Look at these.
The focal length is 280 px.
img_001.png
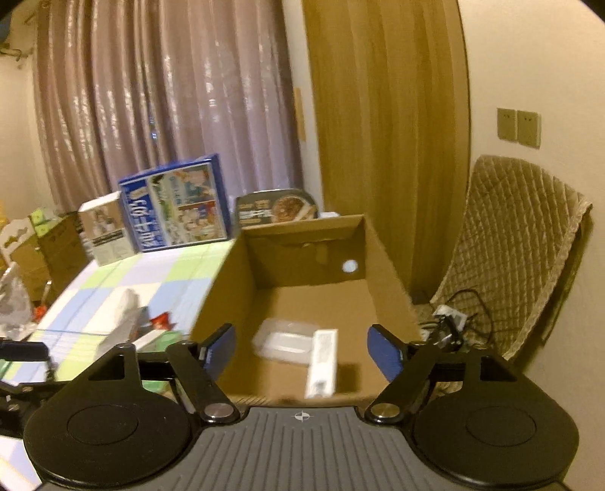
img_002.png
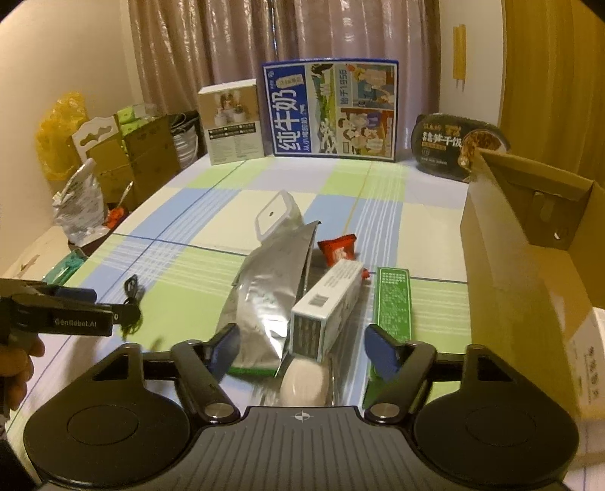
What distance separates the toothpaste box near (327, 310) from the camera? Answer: 19.0 cm
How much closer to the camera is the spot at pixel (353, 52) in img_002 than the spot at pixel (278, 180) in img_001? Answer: 45.4 cm
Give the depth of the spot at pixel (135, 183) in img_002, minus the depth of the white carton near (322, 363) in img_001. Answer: 76.1 cm
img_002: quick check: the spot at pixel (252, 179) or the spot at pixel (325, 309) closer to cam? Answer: the spot at pixel (325, 309)
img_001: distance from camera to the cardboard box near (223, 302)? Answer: 35.7 cm
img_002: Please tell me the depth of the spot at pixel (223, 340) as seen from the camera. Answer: 10.4 cm
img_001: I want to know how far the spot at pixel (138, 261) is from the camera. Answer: 70.4 cm
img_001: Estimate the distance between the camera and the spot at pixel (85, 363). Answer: 37.8 cm
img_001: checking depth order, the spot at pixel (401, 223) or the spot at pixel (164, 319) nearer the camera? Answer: the spot at pixel (164, 319)
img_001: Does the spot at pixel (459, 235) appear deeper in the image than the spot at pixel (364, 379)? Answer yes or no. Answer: yes
